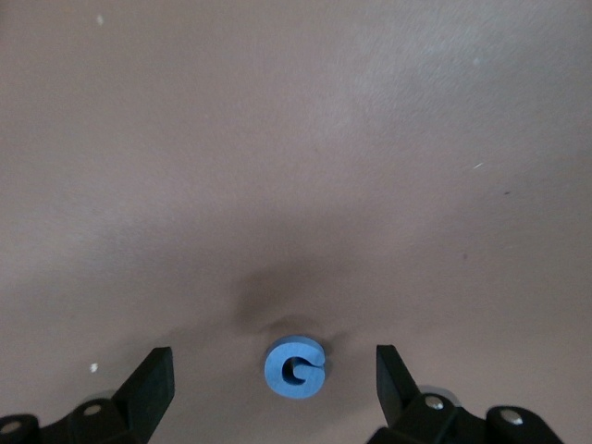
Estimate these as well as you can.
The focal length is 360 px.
To land the fingertips on the small blue letter at (293,367), translate the gripper 0.9 centimetres right, 1.7 centimetres down and 1.9 centimetres forward.
